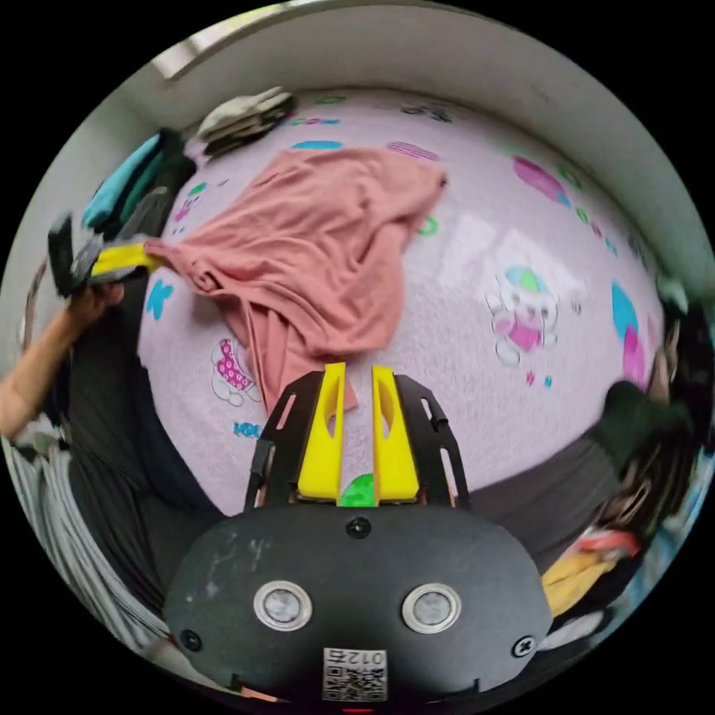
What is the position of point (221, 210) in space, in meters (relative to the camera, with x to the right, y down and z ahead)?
(-0.344, -0.394, 0.384)

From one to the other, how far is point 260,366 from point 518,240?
535mm

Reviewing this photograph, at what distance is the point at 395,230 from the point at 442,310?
14.6 centimetres

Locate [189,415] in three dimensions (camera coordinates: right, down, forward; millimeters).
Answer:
(-339, 105, 340)

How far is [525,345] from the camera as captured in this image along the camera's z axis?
285mm

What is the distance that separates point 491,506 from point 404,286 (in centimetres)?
40.6

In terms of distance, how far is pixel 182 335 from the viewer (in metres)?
0.360

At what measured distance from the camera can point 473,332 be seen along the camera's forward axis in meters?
0.297

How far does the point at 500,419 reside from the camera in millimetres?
282

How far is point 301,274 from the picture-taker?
0.309 metres

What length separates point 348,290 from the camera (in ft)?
0.987

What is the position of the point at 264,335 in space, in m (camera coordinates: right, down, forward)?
(-0.146, -0.046, 0.317)

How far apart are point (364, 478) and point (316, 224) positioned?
1.394ft

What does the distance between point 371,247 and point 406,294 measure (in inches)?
3.63

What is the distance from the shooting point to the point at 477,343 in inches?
11.63

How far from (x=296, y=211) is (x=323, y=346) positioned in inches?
10.12

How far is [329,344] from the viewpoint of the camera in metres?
0.283

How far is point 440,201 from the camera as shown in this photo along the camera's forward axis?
1.056 ft
